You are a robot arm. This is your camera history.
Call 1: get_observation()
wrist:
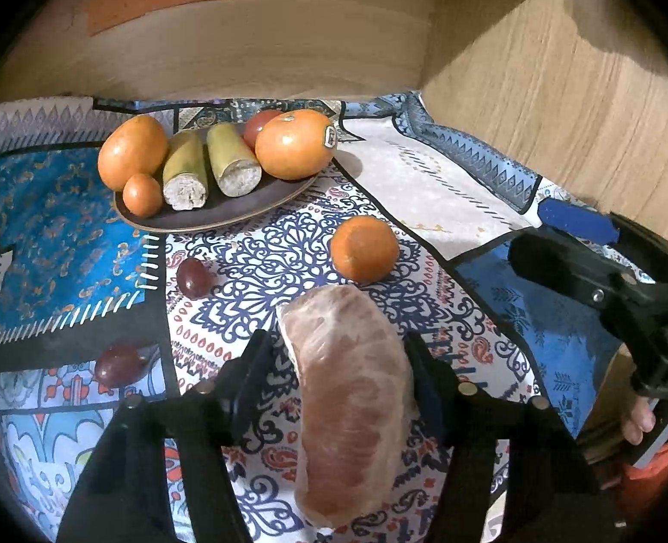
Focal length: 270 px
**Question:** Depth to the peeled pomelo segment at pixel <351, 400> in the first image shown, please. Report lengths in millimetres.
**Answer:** roughly 83 millimetres

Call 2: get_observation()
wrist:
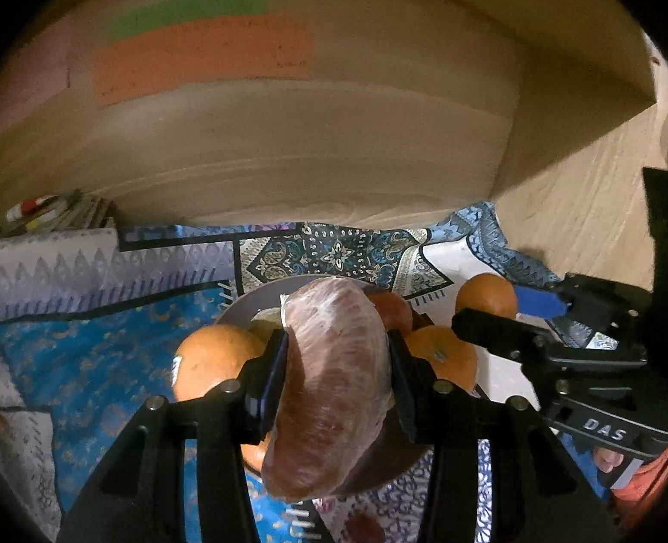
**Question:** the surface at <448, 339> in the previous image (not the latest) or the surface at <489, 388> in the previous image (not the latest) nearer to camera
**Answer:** the surface at <489, 388> in the previous image (not the latest)

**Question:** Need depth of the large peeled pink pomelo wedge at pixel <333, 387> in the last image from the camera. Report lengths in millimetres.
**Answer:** roughly 92 millimetres

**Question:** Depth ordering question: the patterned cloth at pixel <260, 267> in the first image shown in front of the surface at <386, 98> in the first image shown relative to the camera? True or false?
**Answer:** true

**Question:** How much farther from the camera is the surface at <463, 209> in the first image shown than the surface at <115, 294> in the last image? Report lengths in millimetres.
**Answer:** 65 millimetres

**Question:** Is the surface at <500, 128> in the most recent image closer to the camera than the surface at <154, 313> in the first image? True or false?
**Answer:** false

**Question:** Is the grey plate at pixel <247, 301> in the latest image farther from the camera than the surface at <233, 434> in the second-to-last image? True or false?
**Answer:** true

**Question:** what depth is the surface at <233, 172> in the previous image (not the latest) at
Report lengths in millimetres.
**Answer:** roughly 173 millimetres

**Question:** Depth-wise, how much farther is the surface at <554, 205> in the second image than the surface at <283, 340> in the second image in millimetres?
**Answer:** roughly 154 millimetres

